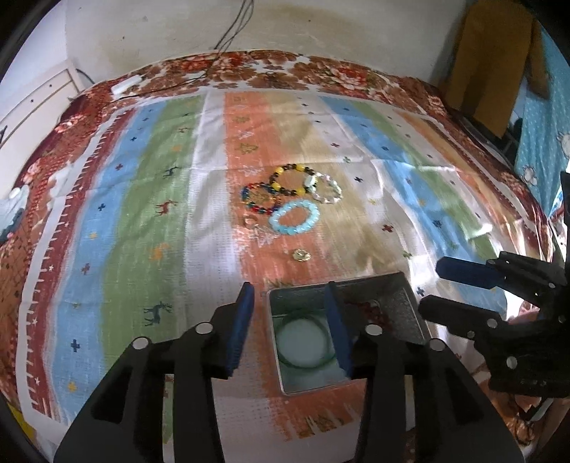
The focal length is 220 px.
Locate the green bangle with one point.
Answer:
[285,322]

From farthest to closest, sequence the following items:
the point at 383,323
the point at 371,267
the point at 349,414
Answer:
the point at 371,267 > the point at 383,323 > the point at 349,414

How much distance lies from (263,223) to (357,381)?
0.774ft

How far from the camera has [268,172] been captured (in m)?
0.370

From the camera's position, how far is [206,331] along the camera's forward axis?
0.248 ft

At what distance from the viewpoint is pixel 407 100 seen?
84.3 centimetres

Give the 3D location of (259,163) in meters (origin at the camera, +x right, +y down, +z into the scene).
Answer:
(-0.054, -0.131, 0.382)

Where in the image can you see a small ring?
(250,222)

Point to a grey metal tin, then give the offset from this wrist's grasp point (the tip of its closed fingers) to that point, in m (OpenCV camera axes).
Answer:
[378, 285], offset (0.092, 0.017, 0.079)

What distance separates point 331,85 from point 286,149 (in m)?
0.600

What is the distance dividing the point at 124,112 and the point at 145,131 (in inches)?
8.83

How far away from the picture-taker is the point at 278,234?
0.297m

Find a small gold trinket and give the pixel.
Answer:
[301, 255]

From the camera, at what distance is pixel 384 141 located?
51.1cm

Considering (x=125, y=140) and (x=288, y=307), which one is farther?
(x=125, y=140)

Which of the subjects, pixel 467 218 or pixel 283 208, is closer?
pixel 283 208

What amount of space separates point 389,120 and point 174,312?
811mm

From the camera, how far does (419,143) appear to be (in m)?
0.579

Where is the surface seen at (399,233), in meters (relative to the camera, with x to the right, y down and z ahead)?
(0.177, -0.004, 0.320)

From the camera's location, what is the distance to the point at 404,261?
0.282 meters

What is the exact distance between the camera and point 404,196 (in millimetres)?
392
